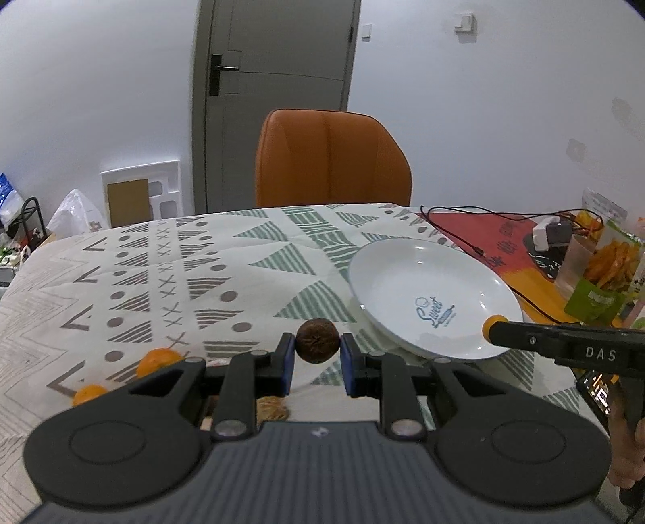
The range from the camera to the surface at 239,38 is 1152 millimetres.
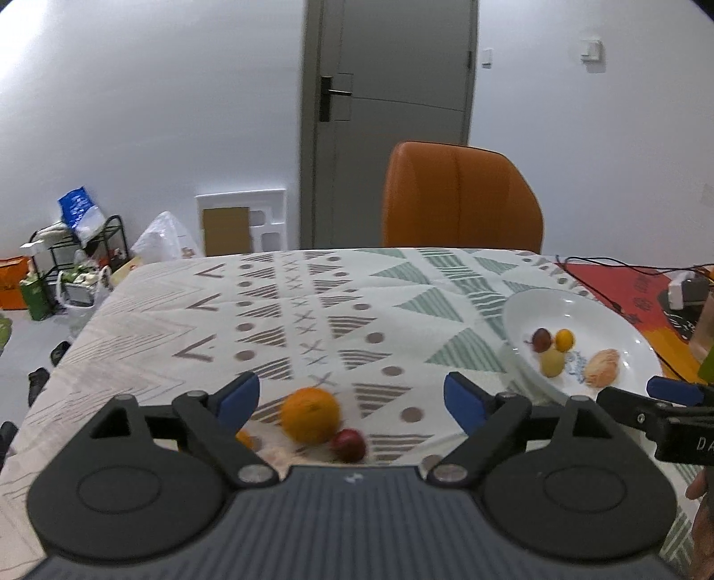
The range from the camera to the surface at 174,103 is 1217 millimetres.
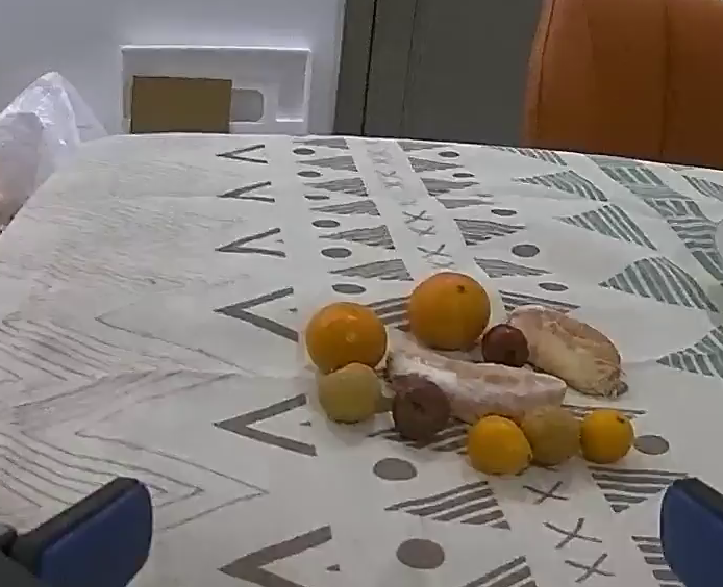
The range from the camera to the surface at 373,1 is 1734 millimetres.
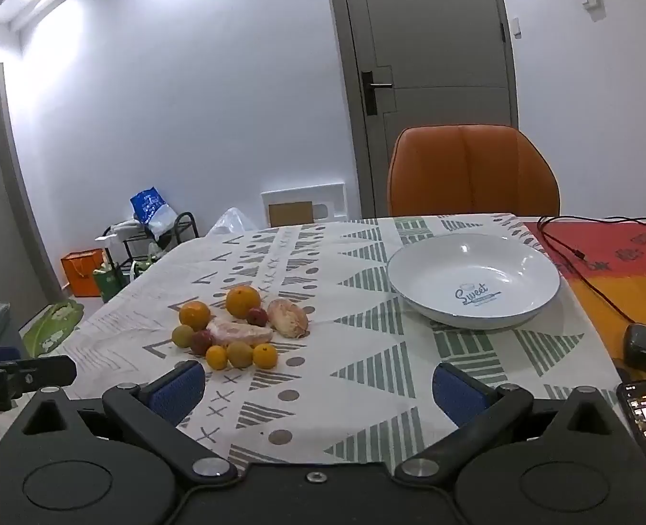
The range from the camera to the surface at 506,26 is 1335 millimetres.
